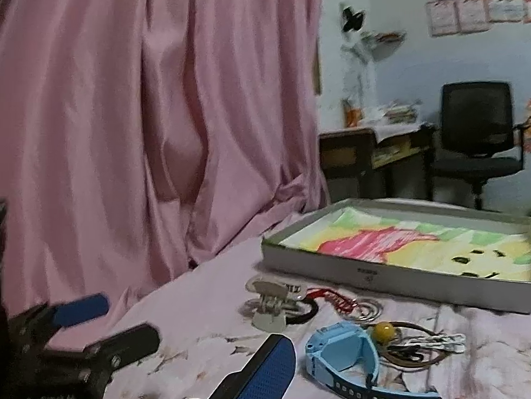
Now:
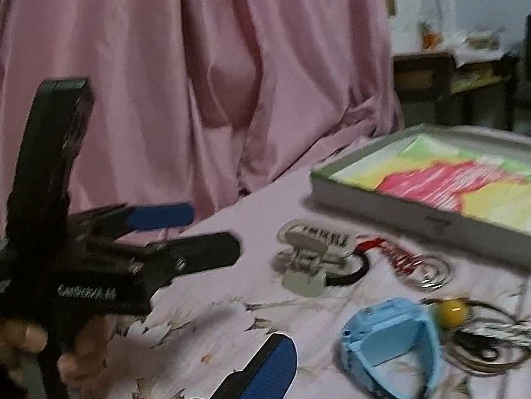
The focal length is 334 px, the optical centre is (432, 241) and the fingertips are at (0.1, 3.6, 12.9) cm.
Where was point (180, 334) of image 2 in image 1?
[173, 362]
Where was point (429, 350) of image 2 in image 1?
[371, 357]
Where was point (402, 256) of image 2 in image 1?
[342, 301]
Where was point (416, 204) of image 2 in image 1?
[351, 260]
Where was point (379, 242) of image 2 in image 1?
[323, 292]
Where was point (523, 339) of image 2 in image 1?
[438, 344]
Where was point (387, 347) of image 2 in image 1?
[339, 358]
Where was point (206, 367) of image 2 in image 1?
[201, 381]
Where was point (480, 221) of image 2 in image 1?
[403, 267]
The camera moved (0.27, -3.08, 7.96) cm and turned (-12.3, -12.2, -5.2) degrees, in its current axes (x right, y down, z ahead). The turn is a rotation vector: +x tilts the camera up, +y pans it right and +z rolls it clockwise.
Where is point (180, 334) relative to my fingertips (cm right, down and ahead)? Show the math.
Match in image 1: (173, 362)
Lens distortion: too large to triangulate
Estimated depth ~ 17.3 cm
Right of the camera ~ -17.2 cm
Down from the camera ~ 6.3 cm
From the fingertips = (right, down, depth) - fingertips = (-17.2, 6.3, 17.3) - (0.1, 3.6, 12.9) = (-17.3, 2.7, 4.4) cm
Between the fingers? no
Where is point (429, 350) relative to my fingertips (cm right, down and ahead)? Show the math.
Match in image 1: (371, 357)
Lens distortion: small
Corrected for the turn = (371, 357) rotated by (12.3, 12.2, 5.2) degrees = (438, 277)
Shift in y = 277 - 350 = -73 px
Pixels from centre = 277 - 241 = 36 px
Depth = (focal length * move down - pixels from centre * move ahead) / shift = (334 * (-3.08) - 36 * 7.96) / (-73) = (-1028.72 - 286.56) / (-73) = -1315.28 / (-73) = 18.0 cm
Right of the camera ~ -0.2 cm
Down from the camera ~ 6.1 cm
From the fingertips = (right, down, depth) - fingertips = (-0.2, 6.1, 18.0) - (0.1, 3.6, 12.9) = (-0.3, 2.5, 5.1) cm
Between the fingers? no
